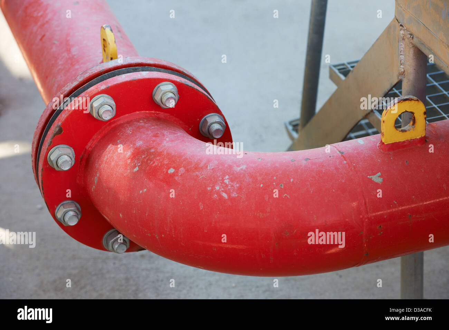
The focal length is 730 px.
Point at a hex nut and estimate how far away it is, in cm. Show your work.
Position in the image: (58, 154)
Opposite edges: (47, 161), (74, 152)
Size in the image = √((74 - 47)² + (161 - 152)²) = 28 px
True size ≈ 4.1 cm
Distance from the camera = focal length × true size / size in the image = 730 × 4.1 / 28 = 106.9 cm
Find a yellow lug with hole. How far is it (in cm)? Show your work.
Position in the image: (396, 112)
Opposite edges: (382, 142), (421, 102)
Size in the image = √((421 - 382)² + (142 - 102)²) = 56 px
True size ≈ 7.3 cm
Distance from the camera = focal length × true size / size in the image = 730 × 7.3 / 56 = 95.2 cm
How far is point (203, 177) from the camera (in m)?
0.966
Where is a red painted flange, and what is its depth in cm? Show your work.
Position in the image: (94, 129)
Opposite edges: (45, 202), (184, 71)
Size in the image = √((184 - 45)² + (202 - 71)²) = 191 px
True size ≈ 28.0 cm
Distance from the camera = focal length × true size / size in the image = 730 × 28.0 / 191 = 107.0 cm
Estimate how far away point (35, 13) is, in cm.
126.2
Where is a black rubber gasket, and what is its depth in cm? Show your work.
Position in the image: (98, 81)
Opposite edges: (44, 129), (181, 73)
Size in the image = √((181 - 44)² + (129 - 73)²) = 148 px
True size ≈ 21.6 cm
Distance from the camera = focal length × true size / size in the image = 730 × 21.6 / 148 = 106.5 cm
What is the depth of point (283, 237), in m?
0.935
